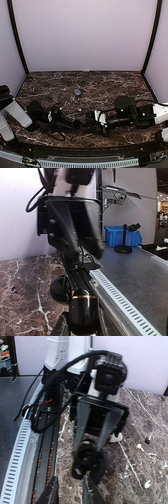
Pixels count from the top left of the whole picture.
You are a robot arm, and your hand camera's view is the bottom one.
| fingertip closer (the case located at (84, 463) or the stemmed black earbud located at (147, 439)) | the case |
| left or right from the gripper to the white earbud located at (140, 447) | right |
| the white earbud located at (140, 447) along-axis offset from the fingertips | 0.209 metres |
